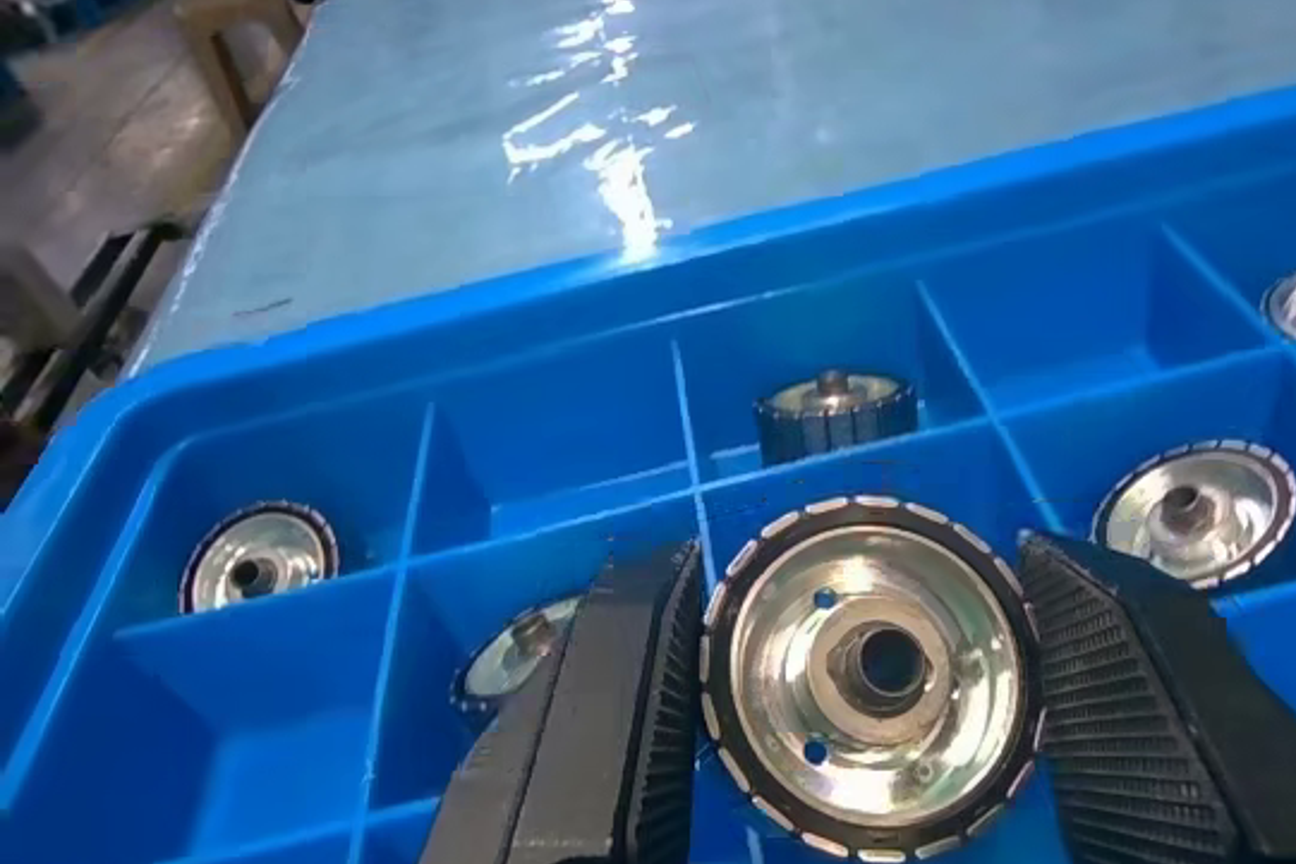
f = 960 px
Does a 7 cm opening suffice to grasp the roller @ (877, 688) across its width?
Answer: yep
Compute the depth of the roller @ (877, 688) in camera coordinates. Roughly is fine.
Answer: 4 in
